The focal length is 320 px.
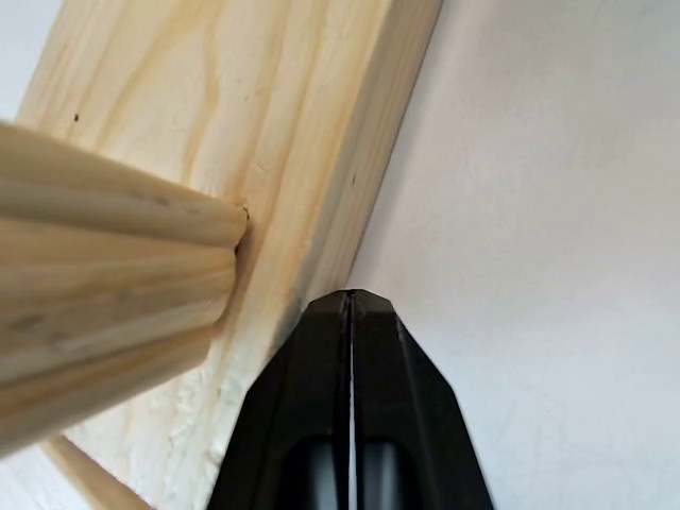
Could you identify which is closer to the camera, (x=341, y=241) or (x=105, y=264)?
(x=105, y=264)

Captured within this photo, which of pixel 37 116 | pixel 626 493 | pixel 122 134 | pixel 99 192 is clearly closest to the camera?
pixel 99 192

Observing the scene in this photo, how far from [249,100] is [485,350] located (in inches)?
4.26

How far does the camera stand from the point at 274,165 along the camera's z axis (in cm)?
9.4

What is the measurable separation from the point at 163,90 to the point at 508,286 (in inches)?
5.41

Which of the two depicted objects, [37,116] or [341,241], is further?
[37,116]

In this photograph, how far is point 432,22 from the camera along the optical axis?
113 mm

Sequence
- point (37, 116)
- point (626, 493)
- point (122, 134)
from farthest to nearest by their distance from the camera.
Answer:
point (37, 116) > point (122, 134) > point (626, 493)

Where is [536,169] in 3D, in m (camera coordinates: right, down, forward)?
(0.059, -0.034, 0.101)

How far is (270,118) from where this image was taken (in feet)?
0.321

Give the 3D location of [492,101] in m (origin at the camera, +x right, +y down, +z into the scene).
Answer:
(0.048, -0.059, 0.107)

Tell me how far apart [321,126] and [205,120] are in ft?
0.148

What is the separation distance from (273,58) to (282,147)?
0.099 feet

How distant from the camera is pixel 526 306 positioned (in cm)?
9.9

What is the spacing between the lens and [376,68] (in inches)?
3.48

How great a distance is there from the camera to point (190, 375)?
0.098 m

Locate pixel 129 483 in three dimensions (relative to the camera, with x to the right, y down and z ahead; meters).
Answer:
(-0.074, 0.070, 0.109)

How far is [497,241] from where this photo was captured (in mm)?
102

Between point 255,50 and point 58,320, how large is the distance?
9.5cm

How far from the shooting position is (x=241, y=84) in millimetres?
104

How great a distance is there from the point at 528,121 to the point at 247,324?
10.8 cm

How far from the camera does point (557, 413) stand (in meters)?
0.094

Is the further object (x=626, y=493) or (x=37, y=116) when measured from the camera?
(x=37, y=116)
